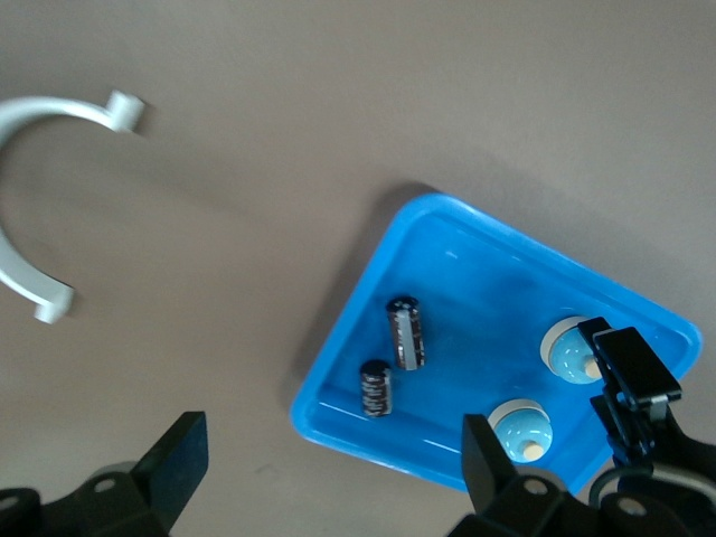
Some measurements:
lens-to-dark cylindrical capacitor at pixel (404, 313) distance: 37 cm.
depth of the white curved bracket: 34 cm.
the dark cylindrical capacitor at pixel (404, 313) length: 6 cm.
